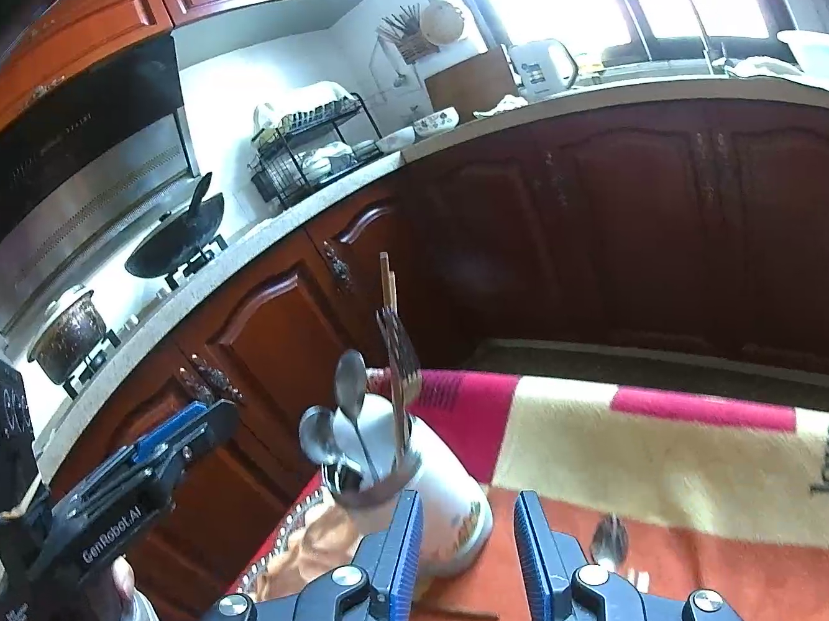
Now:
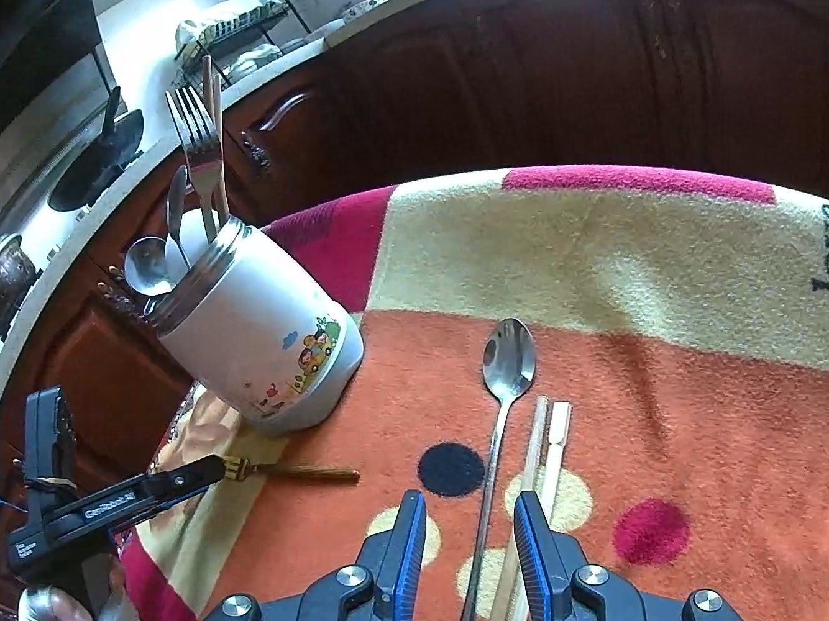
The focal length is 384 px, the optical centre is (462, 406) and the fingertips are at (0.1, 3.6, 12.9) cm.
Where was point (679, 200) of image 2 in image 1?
[731, 432]
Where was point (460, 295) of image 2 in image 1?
[573, 489]
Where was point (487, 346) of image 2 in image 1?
[595, 534]
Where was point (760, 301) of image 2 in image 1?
[774, 505]
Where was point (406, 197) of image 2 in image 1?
[531, 399]
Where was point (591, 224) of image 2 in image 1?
[671, 447]
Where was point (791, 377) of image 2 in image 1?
[787, 553]
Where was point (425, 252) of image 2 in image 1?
[546, 449]
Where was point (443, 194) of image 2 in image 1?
[563, 405]
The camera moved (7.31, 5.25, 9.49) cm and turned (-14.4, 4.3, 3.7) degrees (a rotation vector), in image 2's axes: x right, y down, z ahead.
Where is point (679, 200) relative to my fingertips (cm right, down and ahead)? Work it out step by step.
In image 1: (731, 432)
Lens distortion: too large to triangulate
Depth by eye ≈ 15.3 cm
Right of the camera ≈ 11.1 cm
Down from the camera ≈ -10.5 cm
Offset = (right, down, depth) - fingertips = (11.1, -10.5, 15.3) - (0.1, 3.6, 12.9) = (11.0, -14.1, 2.4) cm
Between the fingers? no
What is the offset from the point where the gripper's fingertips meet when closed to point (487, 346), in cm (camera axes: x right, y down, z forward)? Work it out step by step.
In image 1: (595, 534)
Lens distortion: too large to triangulate
Depth by eye ≈ 20.4 cm
Right of the camera = (x - centre x) * depth / focal length = (487 - 462) * 20.4 / 384 = 1.3 cm
Down from the camera = (y - centre y) * depth / focal length = (346 - 406) * 20.4 / 384 = -3.2 cm
Offset = (right, down, depth) - fingertips = (1.3, -3.2, 20.4) - (0.1, 3.6, 12.9) = (1.2, -6.8, 7.5) cm
Between the fingers? no
